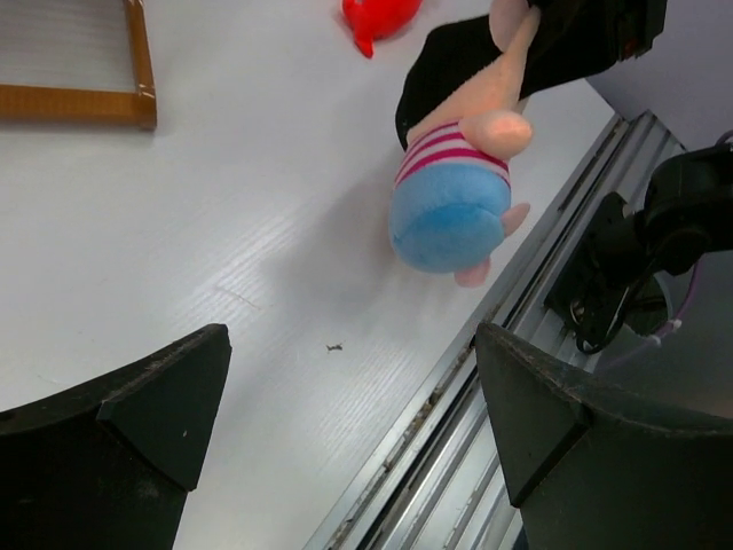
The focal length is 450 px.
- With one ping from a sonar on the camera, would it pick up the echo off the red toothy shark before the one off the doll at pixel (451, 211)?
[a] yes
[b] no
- [b]
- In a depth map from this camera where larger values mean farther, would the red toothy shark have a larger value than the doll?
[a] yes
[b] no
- [a]
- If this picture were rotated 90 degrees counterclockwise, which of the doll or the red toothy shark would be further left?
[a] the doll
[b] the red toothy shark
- [b]
